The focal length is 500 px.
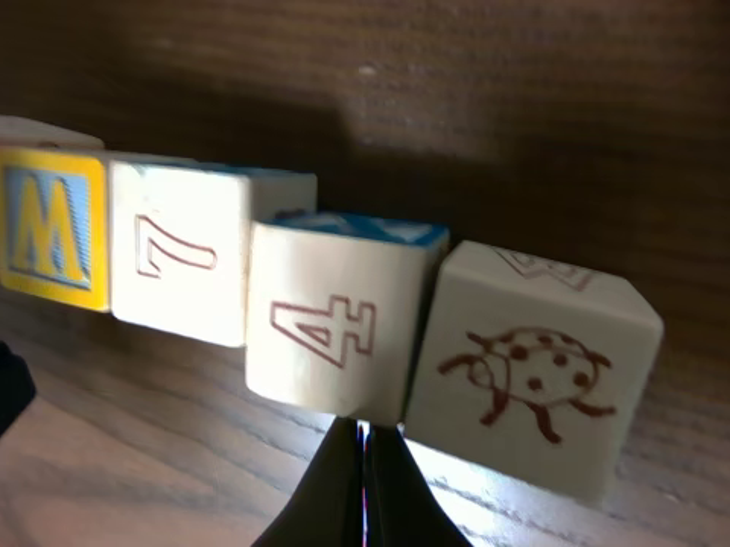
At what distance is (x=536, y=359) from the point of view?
0.07 meters

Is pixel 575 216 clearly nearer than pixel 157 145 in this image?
Yes

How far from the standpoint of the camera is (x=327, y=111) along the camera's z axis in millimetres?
103

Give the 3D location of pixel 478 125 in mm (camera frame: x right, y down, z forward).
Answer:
(22, -28, 95)

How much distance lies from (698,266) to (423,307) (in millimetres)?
52

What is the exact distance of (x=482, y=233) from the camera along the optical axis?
98mm

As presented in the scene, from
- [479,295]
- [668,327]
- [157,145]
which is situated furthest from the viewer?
[157,145]

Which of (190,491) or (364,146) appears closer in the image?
(364,146)

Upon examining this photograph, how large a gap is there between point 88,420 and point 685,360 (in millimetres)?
151

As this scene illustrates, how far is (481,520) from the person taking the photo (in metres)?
0.11

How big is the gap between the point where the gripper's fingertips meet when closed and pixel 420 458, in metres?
0.02

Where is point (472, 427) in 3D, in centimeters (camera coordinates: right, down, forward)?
(1.6, 2.3, 7.3)

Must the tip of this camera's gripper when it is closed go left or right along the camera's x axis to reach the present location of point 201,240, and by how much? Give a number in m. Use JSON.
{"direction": "left", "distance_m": 0.025}

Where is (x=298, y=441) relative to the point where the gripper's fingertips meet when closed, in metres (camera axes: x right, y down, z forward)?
(-0.014, 0.007, 0.026)

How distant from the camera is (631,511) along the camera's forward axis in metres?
0.10

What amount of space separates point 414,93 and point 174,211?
0.05 metres

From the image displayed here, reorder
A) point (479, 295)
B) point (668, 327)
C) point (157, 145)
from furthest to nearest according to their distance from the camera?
point (157, 145), point (668, 327), point (479, 295)

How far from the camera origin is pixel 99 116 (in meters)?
0.12

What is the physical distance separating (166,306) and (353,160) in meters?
0.05

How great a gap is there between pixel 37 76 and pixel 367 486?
0.422 ft

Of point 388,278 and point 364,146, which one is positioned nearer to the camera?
point 388,278

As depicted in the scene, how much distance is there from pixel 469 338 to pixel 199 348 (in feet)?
0.26

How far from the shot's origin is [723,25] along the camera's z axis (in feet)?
0.26

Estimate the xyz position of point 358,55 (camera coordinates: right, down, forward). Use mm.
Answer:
(-1, -44, 99)

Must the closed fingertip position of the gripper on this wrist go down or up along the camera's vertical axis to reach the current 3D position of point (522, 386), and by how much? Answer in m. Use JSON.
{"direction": "up", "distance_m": 0.019}

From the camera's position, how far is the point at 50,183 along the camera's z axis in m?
0.09

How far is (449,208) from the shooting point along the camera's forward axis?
99mm
